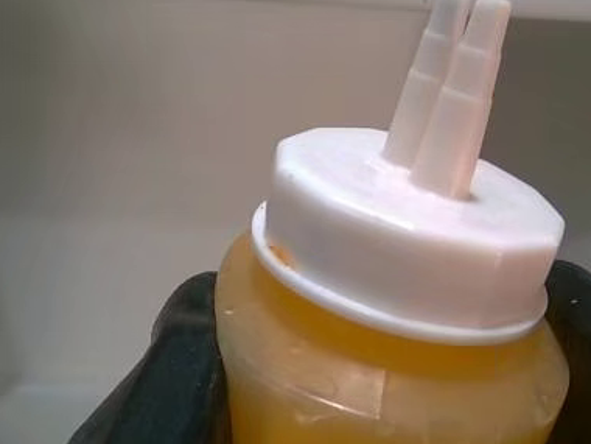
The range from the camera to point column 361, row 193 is 61 mm.
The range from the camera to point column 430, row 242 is 56 mm.
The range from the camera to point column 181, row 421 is 60 mm.
